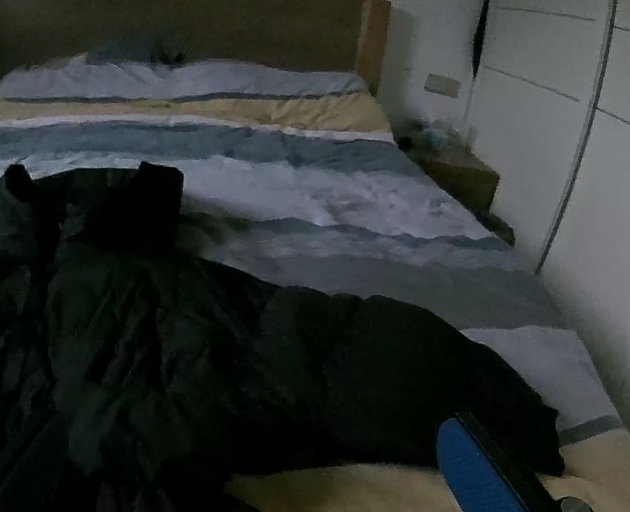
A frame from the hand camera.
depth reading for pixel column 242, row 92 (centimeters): 138
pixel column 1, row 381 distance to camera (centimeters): 31
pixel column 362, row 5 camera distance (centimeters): 159
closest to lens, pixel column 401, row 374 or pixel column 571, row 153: pixel column 401, row 374
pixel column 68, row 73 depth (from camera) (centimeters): 131
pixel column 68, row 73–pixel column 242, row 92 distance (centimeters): 66
